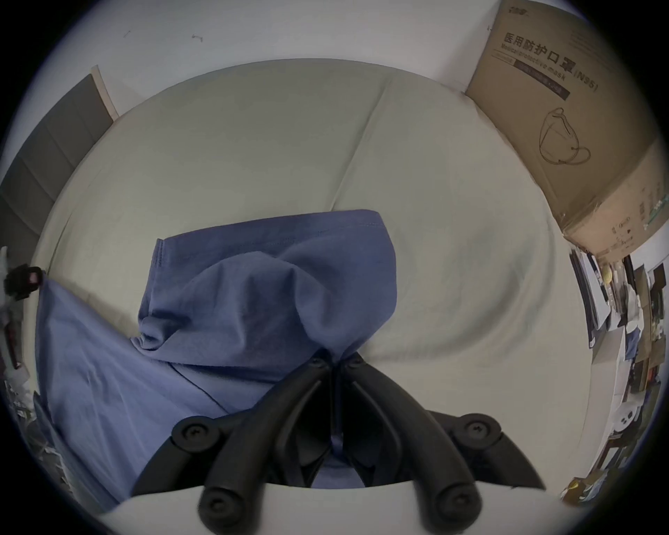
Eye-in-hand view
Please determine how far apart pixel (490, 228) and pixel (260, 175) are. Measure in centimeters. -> 21.4 centimeters
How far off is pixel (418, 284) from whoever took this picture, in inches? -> 4.8 inches
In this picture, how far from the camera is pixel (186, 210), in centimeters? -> 13.0 centimeters
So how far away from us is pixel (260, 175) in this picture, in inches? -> 5.8 inches
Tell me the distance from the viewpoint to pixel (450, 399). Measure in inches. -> 3.7 inches
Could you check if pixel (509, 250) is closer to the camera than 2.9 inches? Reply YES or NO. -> NO
